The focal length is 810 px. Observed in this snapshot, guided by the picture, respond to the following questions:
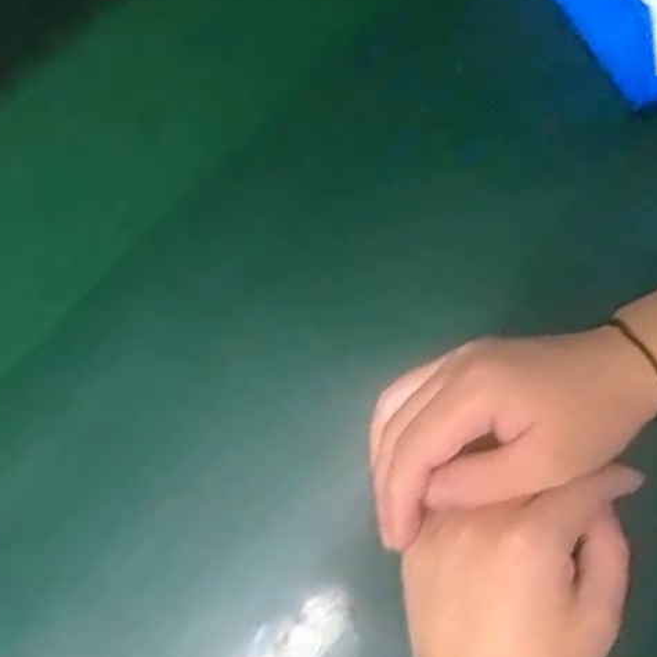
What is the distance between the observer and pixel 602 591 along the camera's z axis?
12.39 inches

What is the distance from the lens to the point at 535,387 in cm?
32.5

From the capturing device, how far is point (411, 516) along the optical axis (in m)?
0.329

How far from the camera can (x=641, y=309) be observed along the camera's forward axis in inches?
14.56

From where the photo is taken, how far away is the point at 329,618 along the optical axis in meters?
0.360

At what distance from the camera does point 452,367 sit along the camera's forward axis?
33.6 cm

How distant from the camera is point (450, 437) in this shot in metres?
0.327

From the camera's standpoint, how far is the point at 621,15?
1.255 ft

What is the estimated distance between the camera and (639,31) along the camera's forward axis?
1.228 feet

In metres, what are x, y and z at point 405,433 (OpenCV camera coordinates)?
(0.032, 0.043, 0.334)

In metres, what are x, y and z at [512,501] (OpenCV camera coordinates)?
(0.073, 0.068, 0.321)

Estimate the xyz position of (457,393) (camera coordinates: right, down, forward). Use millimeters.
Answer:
(52, 26, 326)
